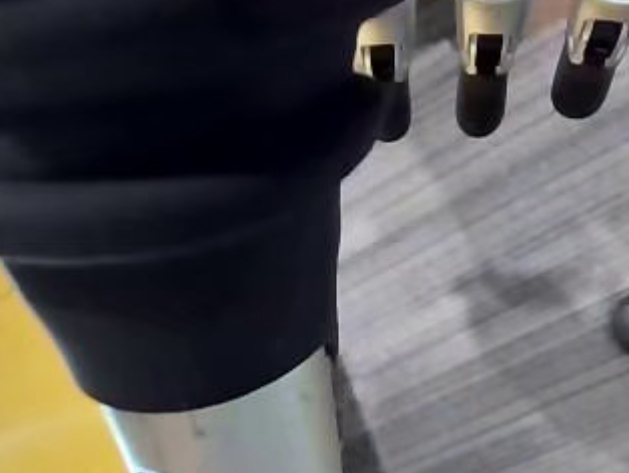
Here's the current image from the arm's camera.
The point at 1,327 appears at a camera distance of 61cm.
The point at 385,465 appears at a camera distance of 63cm.
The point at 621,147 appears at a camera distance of 57cm.
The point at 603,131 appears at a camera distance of 58cm.
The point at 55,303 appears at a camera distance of 7cm.
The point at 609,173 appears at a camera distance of 57cm.
